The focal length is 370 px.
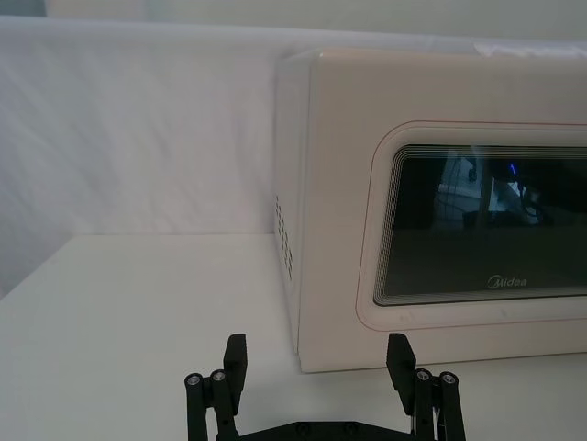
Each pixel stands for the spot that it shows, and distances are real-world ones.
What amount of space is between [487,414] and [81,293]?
422 millimetres

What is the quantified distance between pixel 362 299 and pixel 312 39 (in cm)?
36.5

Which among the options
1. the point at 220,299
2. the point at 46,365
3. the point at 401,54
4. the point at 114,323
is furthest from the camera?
the point at 220,299

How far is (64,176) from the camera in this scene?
1.695ft

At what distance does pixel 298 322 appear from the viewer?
0.938 ft

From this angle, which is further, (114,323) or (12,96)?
(12,96)

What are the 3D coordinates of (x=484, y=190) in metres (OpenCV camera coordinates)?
(0.129, -0.021, 0.249)

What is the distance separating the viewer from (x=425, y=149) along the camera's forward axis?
8.95 inches

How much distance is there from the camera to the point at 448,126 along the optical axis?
22.0cm

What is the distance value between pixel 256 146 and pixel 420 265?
32.9cm

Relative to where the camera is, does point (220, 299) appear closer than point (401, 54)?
No

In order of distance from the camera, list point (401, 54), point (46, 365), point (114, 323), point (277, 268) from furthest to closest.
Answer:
point (277, 268)
point (114, 323)
point (46, 365)
point (401, 54)

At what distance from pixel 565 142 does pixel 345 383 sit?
247mm

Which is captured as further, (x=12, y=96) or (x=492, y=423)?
(x=12, y=96)

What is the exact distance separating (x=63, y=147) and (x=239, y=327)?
14.16 inches

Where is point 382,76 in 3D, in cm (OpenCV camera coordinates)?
(4.7, -8.0, 20.2)

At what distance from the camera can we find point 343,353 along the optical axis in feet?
0.972

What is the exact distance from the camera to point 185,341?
356 millimetres

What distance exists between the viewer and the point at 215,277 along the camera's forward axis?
46.2 cm

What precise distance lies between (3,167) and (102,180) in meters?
0.130

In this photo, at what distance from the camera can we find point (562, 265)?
0.289 meters

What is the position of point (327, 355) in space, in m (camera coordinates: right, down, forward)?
(0.025, 0.109, 0.295)

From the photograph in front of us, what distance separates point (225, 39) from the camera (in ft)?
1.523
